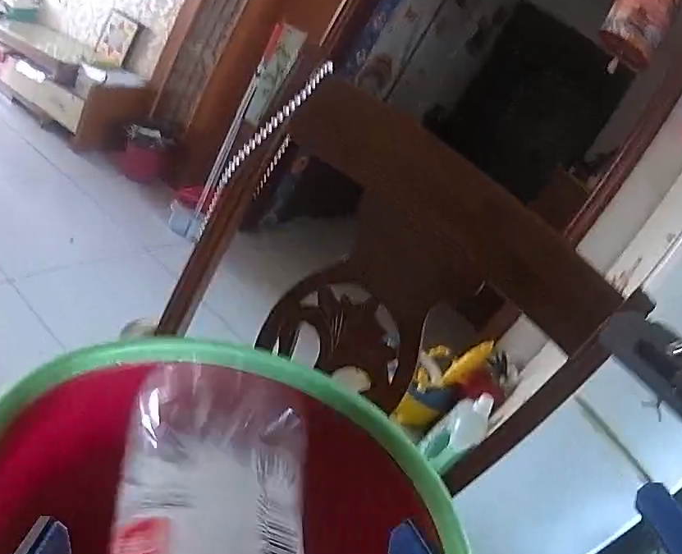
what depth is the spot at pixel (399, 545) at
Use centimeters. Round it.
Somewhere near 10 cm.
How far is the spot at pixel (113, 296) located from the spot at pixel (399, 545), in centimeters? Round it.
156 cm or so.
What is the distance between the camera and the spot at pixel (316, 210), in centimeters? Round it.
That's 283 cm.
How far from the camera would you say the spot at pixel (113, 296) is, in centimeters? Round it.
Depth: 148 cm.
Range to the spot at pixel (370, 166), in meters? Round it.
Estimated at 0.49 m.
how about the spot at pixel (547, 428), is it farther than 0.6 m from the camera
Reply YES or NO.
YES
